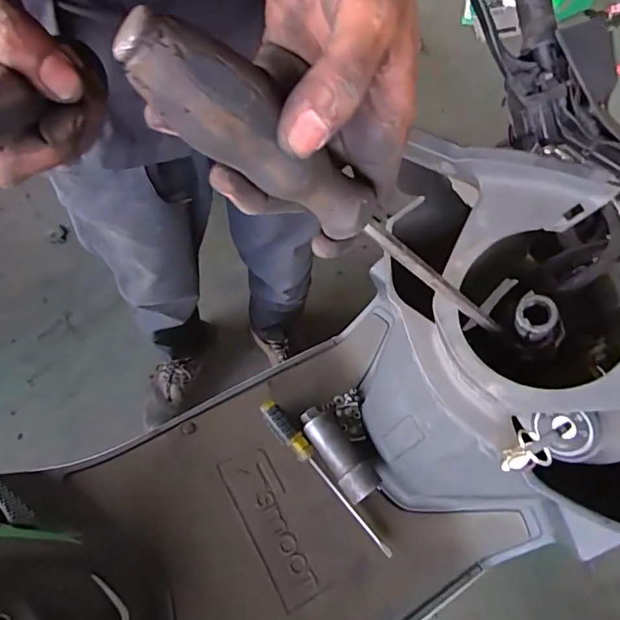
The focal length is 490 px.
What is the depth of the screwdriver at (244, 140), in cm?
23.9
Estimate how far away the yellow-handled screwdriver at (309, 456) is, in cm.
72.3
